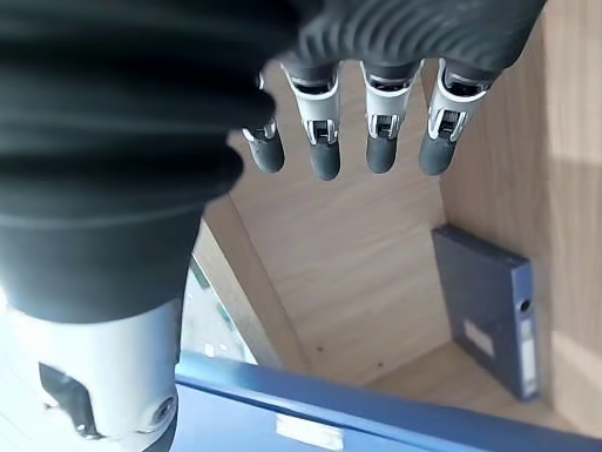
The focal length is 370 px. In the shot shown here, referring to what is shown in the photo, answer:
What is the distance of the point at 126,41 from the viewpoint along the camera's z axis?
0.148ft

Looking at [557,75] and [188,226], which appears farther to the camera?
[557,75]

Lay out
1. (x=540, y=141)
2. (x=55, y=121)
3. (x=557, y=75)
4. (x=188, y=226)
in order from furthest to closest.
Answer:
(x=540, y=141) → (x=557, y=75) → (x=188, y=226) → (x=55, y=121)

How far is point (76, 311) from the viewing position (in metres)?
0.06

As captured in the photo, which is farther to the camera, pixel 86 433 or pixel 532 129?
pixel 532 129

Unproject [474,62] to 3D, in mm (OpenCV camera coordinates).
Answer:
(43, -40, 95)

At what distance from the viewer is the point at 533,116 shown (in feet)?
1.40

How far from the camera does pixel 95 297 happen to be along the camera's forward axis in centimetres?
6.1

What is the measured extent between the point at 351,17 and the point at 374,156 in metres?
0.13

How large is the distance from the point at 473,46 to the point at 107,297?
91 millimetres

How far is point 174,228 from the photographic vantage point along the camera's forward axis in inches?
2.44

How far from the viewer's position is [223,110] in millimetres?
58

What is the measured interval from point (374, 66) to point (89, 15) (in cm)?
9.7

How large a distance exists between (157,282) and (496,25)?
84mm

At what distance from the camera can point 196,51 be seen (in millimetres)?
51

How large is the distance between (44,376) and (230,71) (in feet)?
0.20

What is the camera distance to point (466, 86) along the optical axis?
133 mm

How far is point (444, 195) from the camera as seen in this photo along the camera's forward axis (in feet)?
2.17

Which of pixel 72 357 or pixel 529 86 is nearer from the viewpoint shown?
pixel 72 357

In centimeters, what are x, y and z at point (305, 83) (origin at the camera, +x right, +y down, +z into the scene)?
(0.2, -5.2, 14.3)

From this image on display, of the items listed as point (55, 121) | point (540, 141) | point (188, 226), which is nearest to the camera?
point (55, 121)

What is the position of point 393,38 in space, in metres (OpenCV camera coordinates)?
(0.018, -0.037, 0.077)

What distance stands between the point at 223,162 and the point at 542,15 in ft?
1.44
